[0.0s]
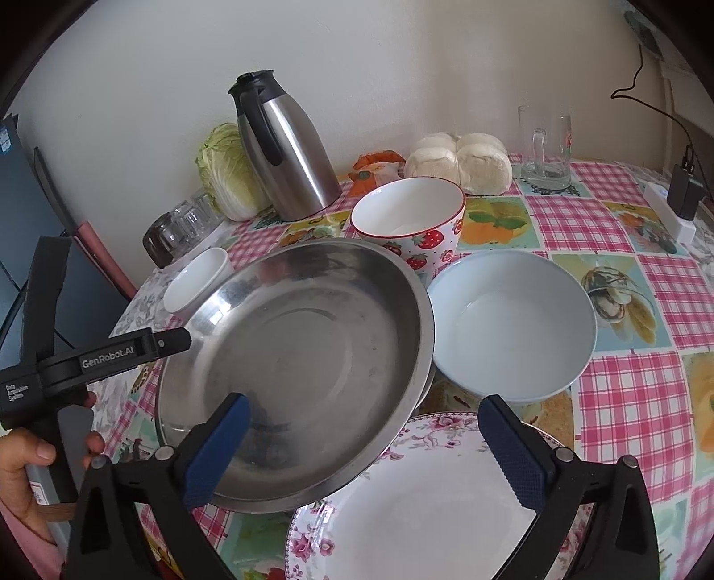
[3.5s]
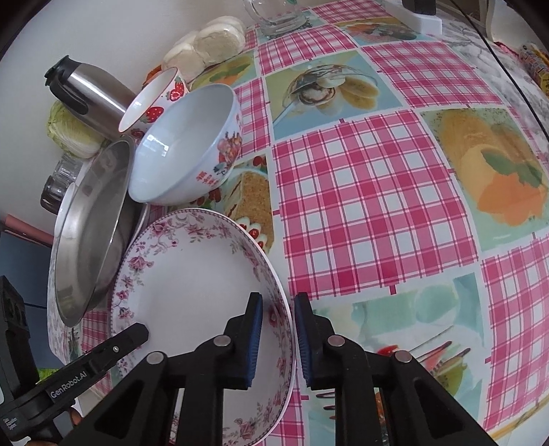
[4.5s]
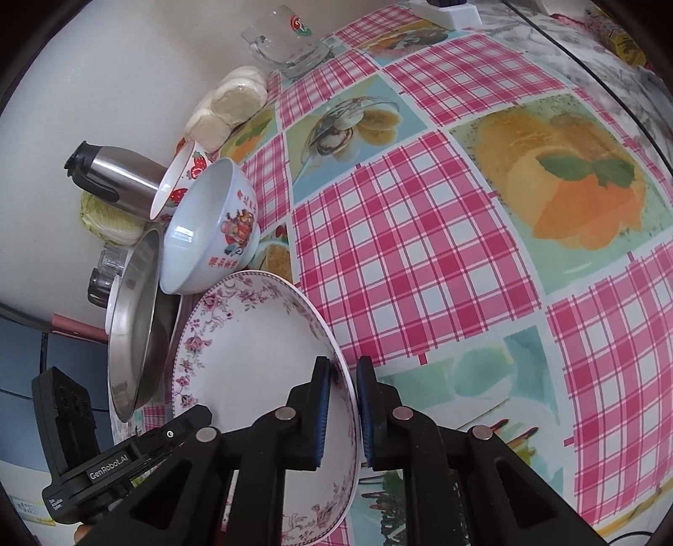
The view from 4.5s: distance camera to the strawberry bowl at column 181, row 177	21 cm.
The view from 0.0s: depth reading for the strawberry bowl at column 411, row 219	30 cm.
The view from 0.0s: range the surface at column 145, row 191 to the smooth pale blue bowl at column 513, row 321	109 cm.
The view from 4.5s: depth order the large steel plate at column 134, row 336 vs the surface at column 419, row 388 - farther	The large steel plate at column 134, row 336.
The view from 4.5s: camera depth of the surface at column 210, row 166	18 cm.
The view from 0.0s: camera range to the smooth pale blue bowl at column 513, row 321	17 cm.
